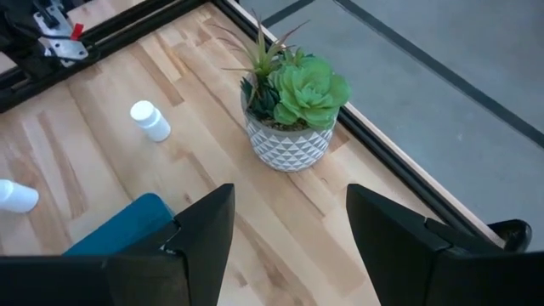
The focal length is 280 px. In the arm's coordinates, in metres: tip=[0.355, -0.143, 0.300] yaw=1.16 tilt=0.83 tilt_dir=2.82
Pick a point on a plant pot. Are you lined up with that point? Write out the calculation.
Plant pot: pixel (290, 151)
Going straight down, the gripper lands at: (299, 265)
Offset right in the picture: about -0.006 m
Offset up in the picture: about 0.135 m
Picture right, in the arm's axes = (cos(yaw), sin(yaw)) = (cos(1.16), sin(1.16)) = (0.399, 0.917)
Picture up, in the arm's axes = (-sin(yaw), cos(yaw)) = (-0.917, 0.399)
Move = offset right * picture right + offset up * picture up = -0.006 * (0.399, 0.917) + 0.135 * (-0.917, 0.399) = (-0.126, 0.048) m
Goal = tip + move = (0.355, -0.143) + (-0.126, 0.048) = (0.229, -0.095) m
Distance to move = sqrt((-0.126)^2 + 0.048^2) = 0.135 m
Lined up (within 0.02 m)? 0.135 >= 0.02, so no
